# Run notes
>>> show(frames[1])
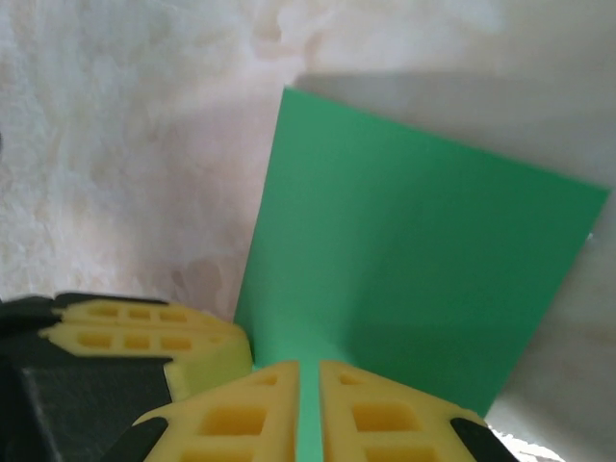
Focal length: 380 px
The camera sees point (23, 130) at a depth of 0.310 metres.
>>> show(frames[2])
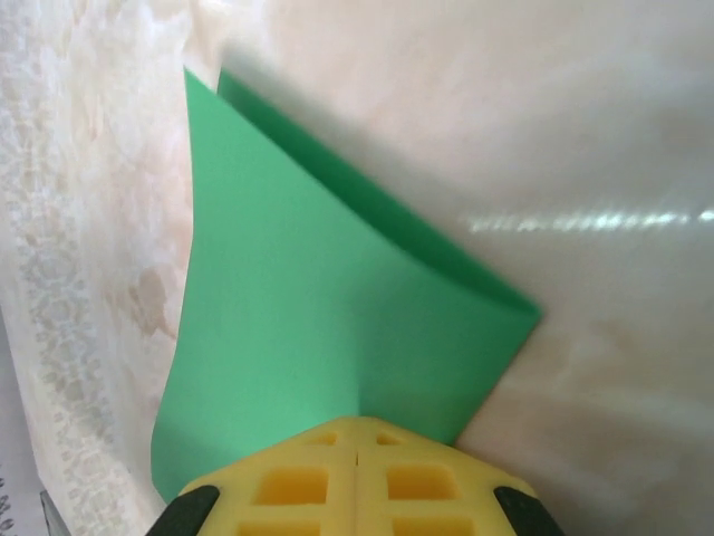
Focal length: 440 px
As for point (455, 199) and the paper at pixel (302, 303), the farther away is the paper at pixel (302, 303).
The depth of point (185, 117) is 0.125 metres.
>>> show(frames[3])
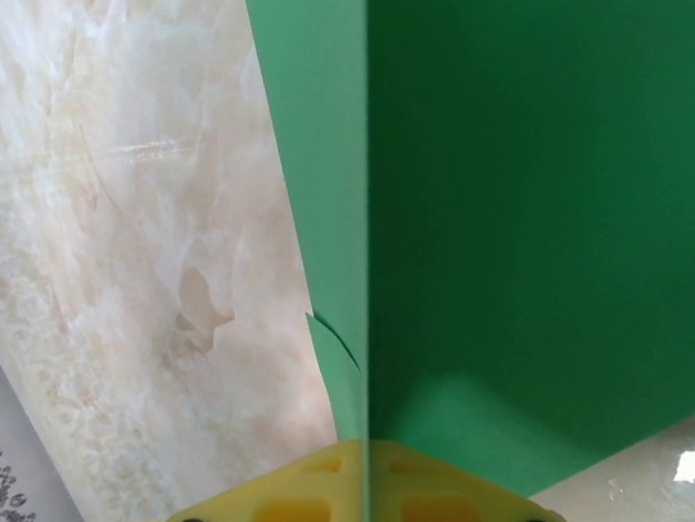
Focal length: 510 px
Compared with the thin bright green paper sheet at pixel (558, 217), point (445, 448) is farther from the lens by 0.034 metres.
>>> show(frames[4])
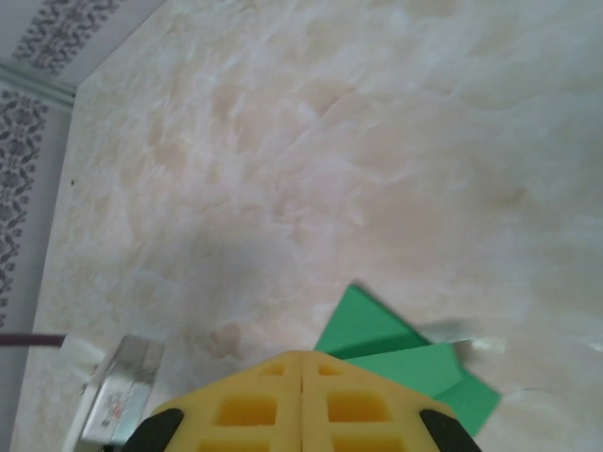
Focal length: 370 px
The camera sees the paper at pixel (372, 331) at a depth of 0.207 metres.
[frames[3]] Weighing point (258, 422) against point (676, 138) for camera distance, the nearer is point (676, 138).
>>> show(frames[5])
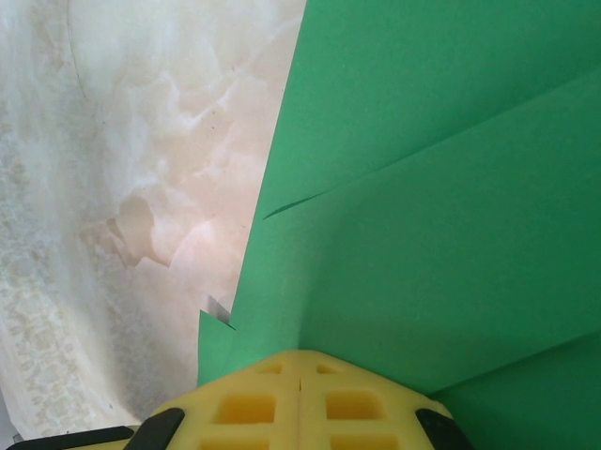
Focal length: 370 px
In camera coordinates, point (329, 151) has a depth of 0.076 metres.
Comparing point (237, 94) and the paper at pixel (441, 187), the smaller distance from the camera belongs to the paper at pixel (441, 187).
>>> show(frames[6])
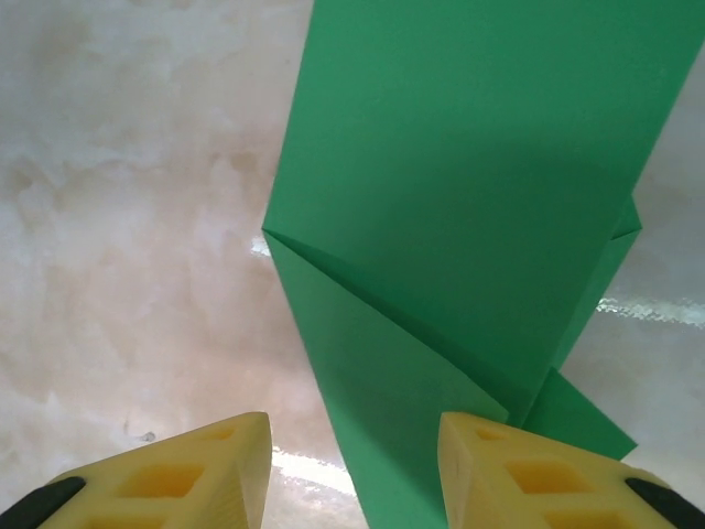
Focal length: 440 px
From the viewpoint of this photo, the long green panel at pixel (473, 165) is 0.087 metres away.
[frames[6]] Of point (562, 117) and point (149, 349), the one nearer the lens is point (562, 117).
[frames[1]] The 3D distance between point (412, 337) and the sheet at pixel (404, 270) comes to 0.018 metres.
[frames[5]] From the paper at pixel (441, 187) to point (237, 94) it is 0.053 metres.
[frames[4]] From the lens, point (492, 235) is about 0.178 metres away.
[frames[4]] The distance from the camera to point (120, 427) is 0.171 metres.
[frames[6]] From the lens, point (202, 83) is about 0.145 metres away.
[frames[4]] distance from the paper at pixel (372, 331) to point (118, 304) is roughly 0.324 metres
